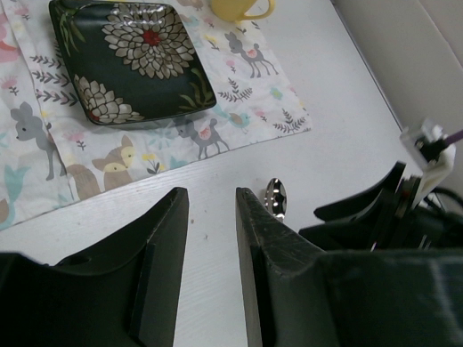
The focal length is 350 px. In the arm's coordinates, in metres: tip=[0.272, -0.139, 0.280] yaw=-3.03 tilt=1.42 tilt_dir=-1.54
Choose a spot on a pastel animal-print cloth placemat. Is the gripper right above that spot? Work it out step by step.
Pastel animal-print cloth placemat: pixel (21, 155)
Going straight down, the gripper lands at: (97, 284)
Error right in the picture ≈ -0.101 m
Error up in the picture ≈ 0.125 m
Picture right, in the arm's axes = (cos(yaw), sin(yaw)) = (cos(-3.03), sin(-3.03)) = (-0.994, -0.111)
Picture up, in the arm's axes = (-sin(yaw), cos(yaw)) = (0.111, -0.994)
Move = error right · picture right + error up · picture up = -0.101 · (-0.994, -0.111) + 0.125 · (0.111, -0.994) = (0.114, -0.113) m
Goal = tip + move = (0.272, -0.139) + (0.114, -0.113) = (0.386, -0.252) m
Distance to move = √(0.114² + (-0.113)²) = 0.161 m
Lined up (within 0.02 m)? 0.161 ≥ 0.02, so no
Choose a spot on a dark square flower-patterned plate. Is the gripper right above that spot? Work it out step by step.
Dark square flower-patterned plate: pixel (134, 68)
Going straight down, the gripper lands at: (97, 284)
Error right in the picture ≈ 0.002 m
Error up in the picture ≈ 0.286 m
Picture right, in the arm's axes = (cos(yaw), sin(yaw)) = (cos(-3.03), sin(-3.03)) = (-0.994, -0.111)
Picture up, in the arm's axes = (-sin(yaw), cos(yaw)) = (0.111, -0.994)
Move = error right · picture right + error up · picture up = 0.002 · (-0.994, -0.111) + 0.286 · (0.111, -0.994) = (0.030, -0.285) m
Goal = tip + move = (0.272, -0.139) + (0.030, -0.285) = (0.302, -0.424) m
Distance to move = √(0.030² + (-0.285)²) = 0.287 m
Lined up (within 0.02 m)? 0.287 ≥ 0.02, so no
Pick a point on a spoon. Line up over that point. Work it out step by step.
Spoon: pixel (275, 198)
Going straight down, the gripper lands at: (97, 284)
Error right in the picture ≈ 0.221 m
Error up in the picture ≈ 0.127 m
Picture right, in the arm's axes = (cos(yaw), sin(yaw)) = (cos(-3.03), sin(-3.03)) = (-0.994, -0.111)
Picture up, in the arm's axes = (-sin(yaw), cos(yaw)) = (0.111, -0.994)
Move = error right · picture right + error up · picture up = 0.221 · (-0.994, -0.111) + 0.127 · (0.111, -0.994) = (-0.206, -0.151) m
Goal = tip + move = (0.272, -0.139) + (-0.206, -0.151) = (0.066, -0.290) m
Distance to move = √((-0.206)² + (-0.151)²) = 0.255 m
Lined up already (within 0.02 m)? 0.255 ≥ 0.02, so no
